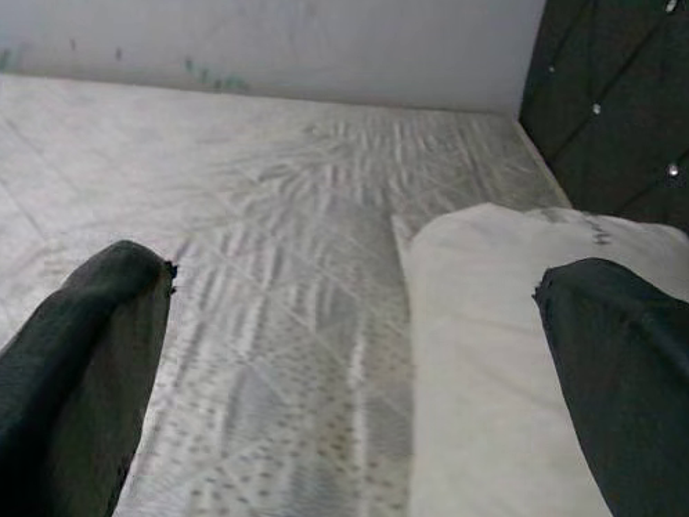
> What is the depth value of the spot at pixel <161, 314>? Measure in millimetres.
Depth: 95 mm.
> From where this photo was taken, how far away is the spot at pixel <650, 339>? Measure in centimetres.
The camera is 7.5 cm from the spot at pixel <650, 339>.
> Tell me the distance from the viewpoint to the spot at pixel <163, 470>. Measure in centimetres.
It's 50.7 cm away.
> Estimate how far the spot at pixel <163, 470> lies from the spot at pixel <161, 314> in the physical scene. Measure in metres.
The distance is about 0.471 m.
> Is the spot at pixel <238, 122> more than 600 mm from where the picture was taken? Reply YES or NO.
YES
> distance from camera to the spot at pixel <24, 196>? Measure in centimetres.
Its depth is about 88.7 cm.
